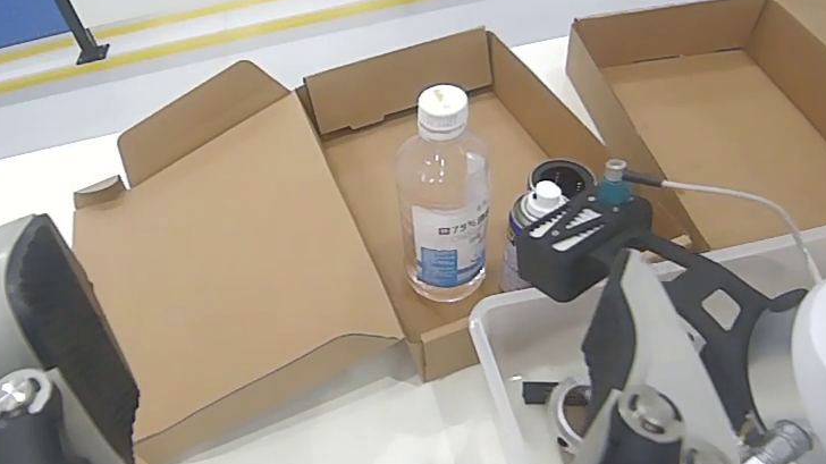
* **lens-to-bottle near <443, 173> distance:** 14 in.
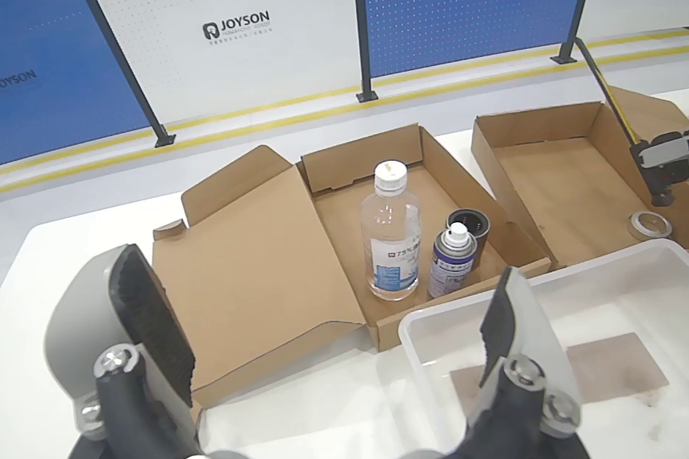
* **lens-to-spray can near <456, 246> distance:** 14 in.
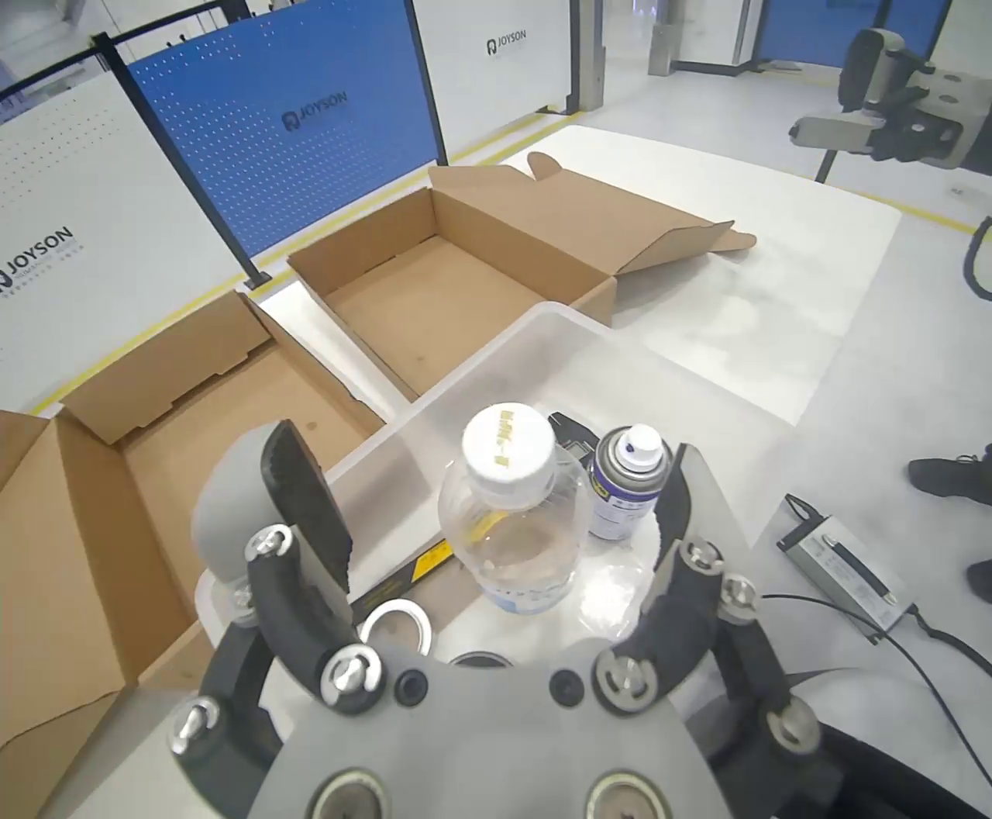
* **lens-to-white cap near <638, 450> distance:** 7 in.
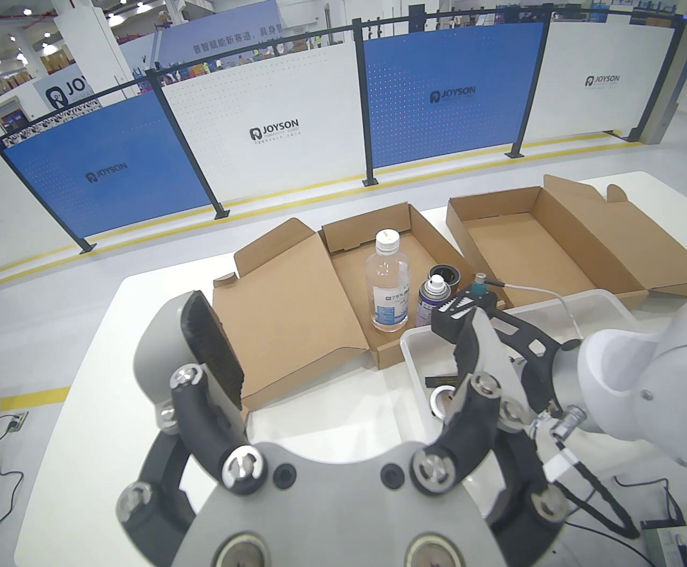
* **lens-to-bottle near <387, 272> distance:** 14 in.
